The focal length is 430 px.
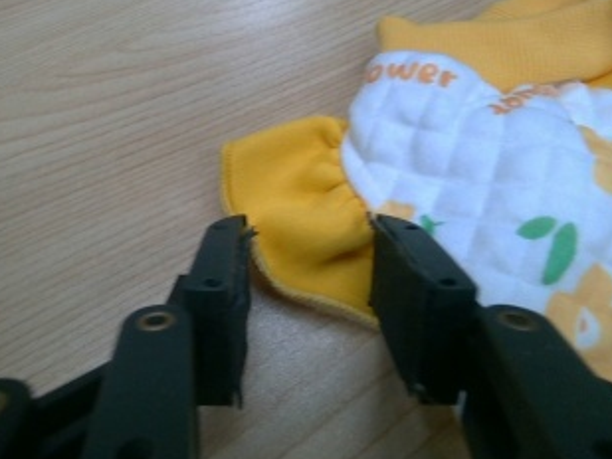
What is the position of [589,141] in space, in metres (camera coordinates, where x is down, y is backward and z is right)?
(-0.019, -0.099, 0.061)

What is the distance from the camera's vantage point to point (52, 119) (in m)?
0.127

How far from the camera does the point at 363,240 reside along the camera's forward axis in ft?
0.316

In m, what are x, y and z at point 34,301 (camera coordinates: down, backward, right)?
(0.018, -0.103, -0.069)

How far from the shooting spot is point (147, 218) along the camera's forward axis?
117mm

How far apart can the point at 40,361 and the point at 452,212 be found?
10.2cm

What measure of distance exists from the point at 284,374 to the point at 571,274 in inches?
2.69

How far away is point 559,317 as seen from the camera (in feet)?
0.293

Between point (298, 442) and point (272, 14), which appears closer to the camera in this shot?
point (298, 442)

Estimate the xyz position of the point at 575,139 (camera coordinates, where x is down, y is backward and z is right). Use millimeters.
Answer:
(-21, -107, 64)

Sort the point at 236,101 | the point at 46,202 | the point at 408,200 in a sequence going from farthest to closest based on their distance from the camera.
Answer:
the point at 236,101 → the point at 46,202 → the point at 408,200

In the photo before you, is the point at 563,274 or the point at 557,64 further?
the point at 557,64

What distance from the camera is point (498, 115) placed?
0.114 m

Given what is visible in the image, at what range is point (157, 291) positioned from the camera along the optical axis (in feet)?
0.355

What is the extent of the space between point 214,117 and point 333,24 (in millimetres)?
59

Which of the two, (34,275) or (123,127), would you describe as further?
(123,127)

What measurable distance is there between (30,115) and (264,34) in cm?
8.2

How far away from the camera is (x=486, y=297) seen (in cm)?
9.1

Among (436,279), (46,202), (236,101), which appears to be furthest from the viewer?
(236,101)

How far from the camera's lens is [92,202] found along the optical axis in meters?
0.117

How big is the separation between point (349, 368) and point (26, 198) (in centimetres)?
10.0

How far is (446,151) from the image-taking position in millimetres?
107
